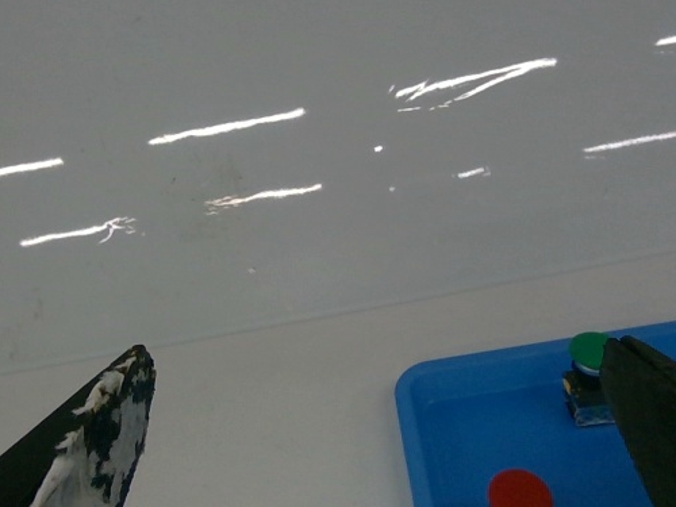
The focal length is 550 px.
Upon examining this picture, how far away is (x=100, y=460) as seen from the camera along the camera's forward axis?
81 millimetres

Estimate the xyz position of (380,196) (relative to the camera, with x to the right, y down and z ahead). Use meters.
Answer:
(0.050, -0.068, 0.634)

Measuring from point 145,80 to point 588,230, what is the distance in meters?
0.547

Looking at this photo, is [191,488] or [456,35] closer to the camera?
[191,488]

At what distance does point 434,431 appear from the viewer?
47.6 cm

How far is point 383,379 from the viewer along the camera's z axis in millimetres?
545

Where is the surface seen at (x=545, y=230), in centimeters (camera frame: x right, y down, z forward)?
(24.6, -2.8, 64.1)

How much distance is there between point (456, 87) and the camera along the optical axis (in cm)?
61.0

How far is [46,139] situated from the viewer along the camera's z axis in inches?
24.51

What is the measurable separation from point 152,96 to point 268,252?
0.224m

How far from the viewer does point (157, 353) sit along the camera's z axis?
2.102 ft

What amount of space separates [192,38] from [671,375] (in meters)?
0.619

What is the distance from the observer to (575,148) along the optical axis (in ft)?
2.044

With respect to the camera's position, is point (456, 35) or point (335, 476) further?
point (456, 35)

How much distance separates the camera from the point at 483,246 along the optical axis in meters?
0.644

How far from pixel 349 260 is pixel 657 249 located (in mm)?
367

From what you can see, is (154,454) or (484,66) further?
(484,66)

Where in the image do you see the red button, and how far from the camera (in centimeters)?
(522, 498), 33.7 centimeters
